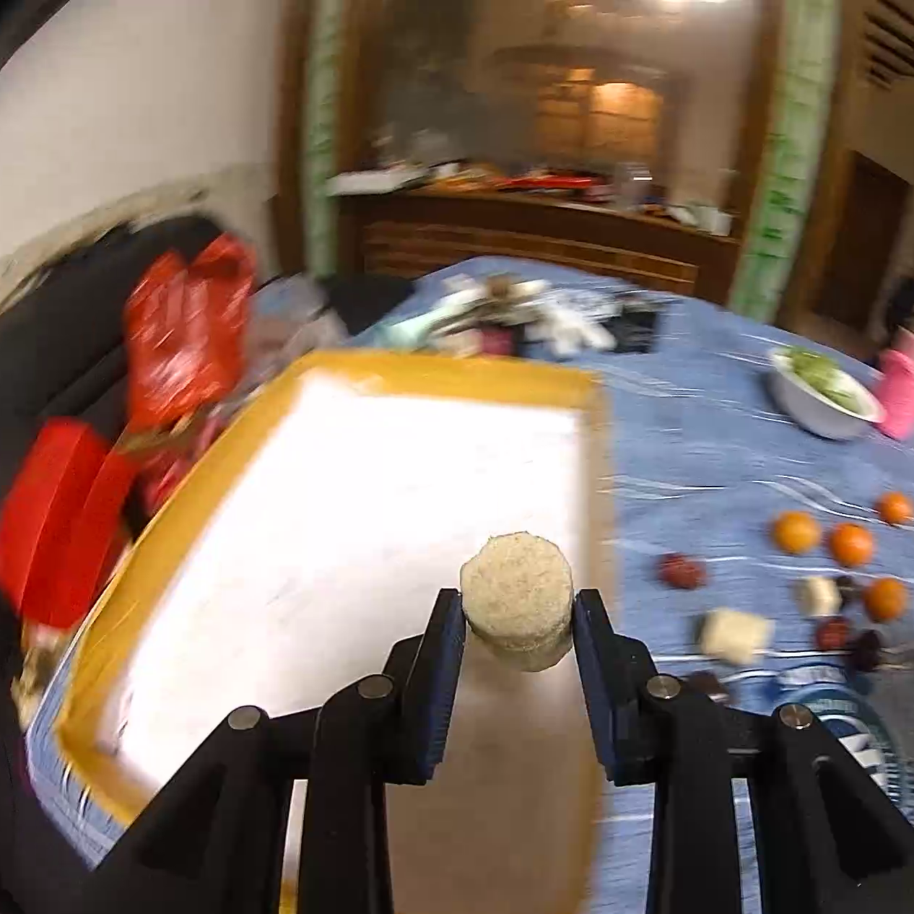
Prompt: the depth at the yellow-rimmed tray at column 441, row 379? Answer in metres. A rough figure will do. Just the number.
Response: 0.33

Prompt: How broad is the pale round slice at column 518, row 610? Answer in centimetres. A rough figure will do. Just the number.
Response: 3

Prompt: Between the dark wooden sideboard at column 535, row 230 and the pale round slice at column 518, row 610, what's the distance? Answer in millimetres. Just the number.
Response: 1234

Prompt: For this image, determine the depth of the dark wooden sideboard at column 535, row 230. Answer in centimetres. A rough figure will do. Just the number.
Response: 109

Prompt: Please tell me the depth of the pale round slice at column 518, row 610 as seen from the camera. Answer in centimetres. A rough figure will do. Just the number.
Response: 11

